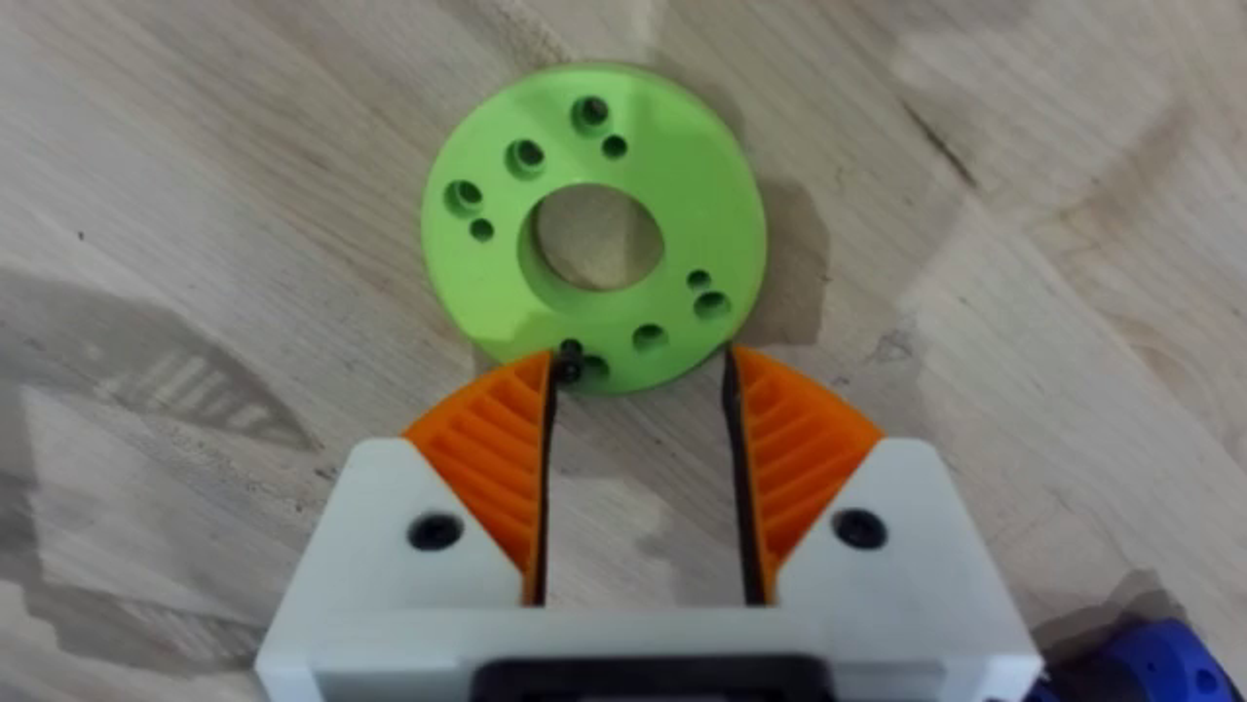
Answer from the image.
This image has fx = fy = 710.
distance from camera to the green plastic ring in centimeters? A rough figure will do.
That's 16 centimetres.
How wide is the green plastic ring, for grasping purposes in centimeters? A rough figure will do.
Around 9 centimetres, I'd say.
